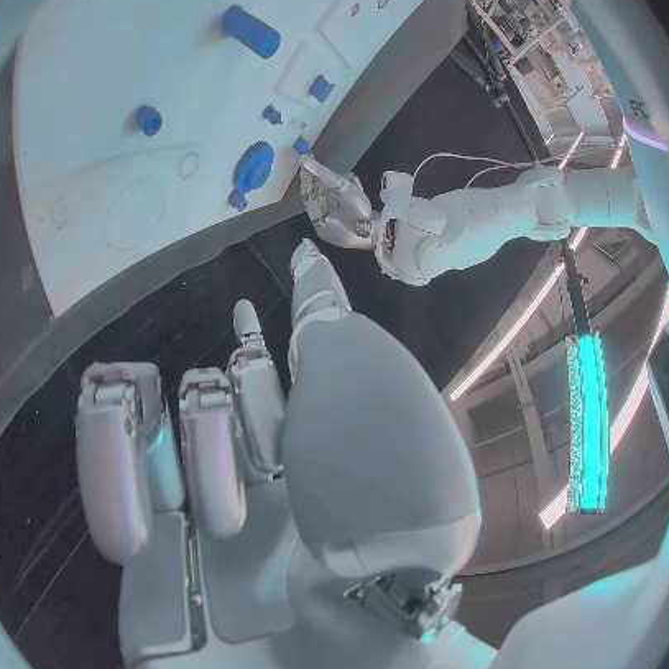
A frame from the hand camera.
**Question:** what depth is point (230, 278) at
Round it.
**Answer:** Estimated at 87 centimeters.

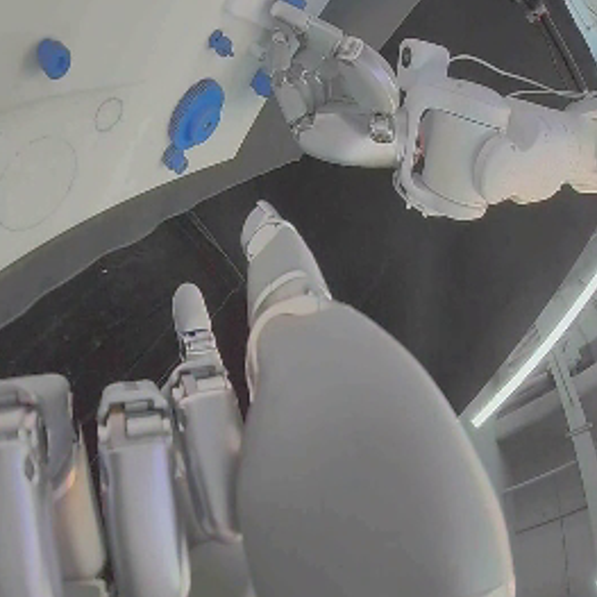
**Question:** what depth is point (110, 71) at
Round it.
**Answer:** Estimated at 14 centimeters.

